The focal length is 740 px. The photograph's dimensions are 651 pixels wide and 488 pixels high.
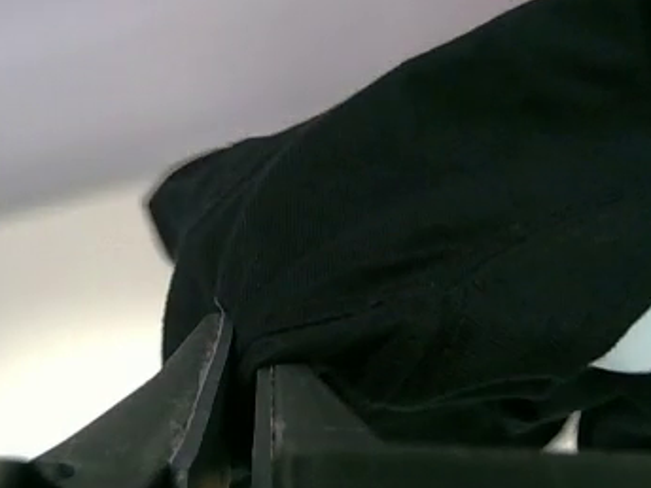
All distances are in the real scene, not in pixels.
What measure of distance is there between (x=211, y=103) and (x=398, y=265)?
570 millimetres

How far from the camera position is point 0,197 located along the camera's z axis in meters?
0.72

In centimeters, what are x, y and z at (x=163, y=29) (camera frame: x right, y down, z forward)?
(-13.5, -17.9, 60.8)

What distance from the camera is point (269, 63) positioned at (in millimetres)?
681

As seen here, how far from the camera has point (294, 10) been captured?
0.64 m

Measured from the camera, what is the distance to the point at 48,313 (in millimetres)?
675

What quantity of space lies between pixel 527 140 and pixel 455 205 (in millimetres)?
32

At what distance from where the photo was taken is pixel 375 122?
189mm

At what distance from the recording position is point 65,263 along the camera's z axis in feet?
2.30

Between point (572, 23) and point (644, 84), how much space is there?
2.6cm

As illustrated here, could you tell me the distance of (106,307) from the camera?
67.9cm

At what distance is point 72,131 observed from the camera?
676 millimetres

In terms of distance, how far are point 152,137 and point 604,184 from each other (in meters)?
0.59

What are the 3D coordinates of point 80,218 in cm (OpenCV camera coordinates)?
(-24.7, -2.6, 73.0)

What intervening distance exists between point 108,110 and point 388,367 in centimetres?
58.0

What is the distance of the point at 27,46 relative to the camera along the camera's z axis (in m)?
0.58

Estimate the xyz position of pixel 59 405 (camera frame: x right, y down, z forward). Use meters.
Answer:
(-0.232, 0.141, 0.629)

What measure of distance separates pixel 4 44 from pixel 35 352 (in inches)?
10.69
